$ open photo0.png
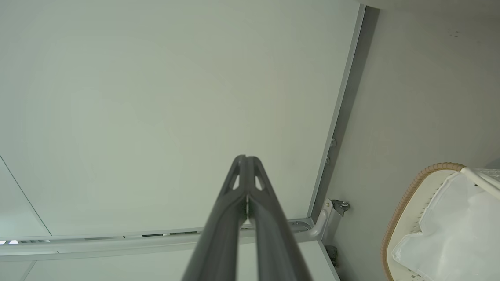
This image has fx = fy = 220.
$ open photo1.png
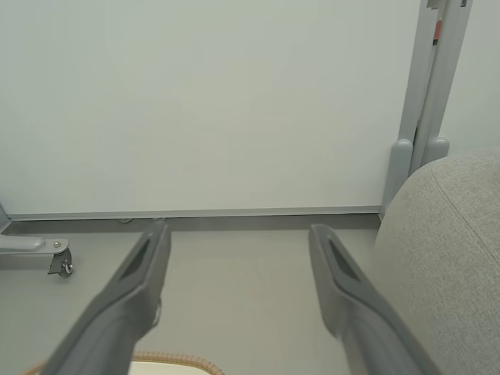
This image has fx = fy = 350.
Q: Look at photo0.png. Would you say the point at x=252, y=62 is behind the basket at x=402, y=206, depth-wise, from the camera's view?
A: yes
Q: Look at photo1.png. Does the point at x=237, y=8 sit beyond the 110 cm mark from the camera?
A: no
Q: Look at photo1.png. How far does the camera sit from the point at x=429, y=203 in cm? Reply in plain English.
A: Estimated at 41.1 cm.
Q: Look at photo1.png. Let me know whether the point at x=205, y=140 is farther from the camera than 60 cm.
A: yes
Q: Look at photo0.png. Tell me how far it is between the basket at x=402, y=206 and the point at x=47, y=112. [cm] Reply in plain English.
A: It comes to 99.7 cm.
